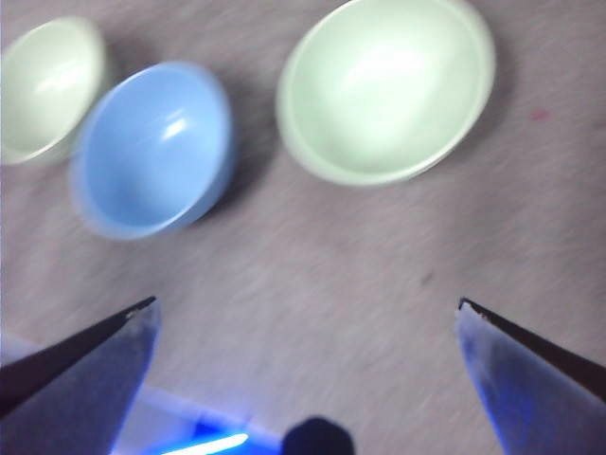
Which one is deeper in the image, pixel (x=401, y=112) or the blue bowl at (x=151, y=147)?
The blue bowl at (x=151, y=147)
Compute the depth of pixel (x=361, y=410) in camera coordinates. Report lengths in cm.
29 centimeters
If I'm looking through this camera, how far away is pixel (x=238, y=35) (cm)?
40 centimeters
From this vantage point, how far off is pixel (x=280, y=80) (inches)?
15 inches
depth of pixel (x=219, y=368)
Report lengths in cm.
33 centimeters
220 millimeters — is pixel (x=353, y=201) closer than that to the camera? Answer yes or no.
No
